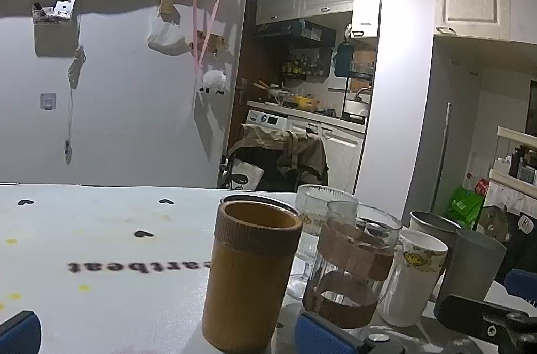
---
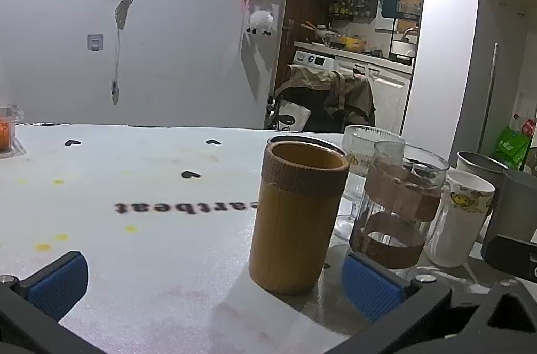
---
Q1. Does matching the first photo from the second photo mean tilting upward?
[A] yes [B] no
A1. A

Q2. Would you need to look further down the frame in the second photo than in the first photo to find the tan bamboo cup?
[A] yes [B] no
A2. B

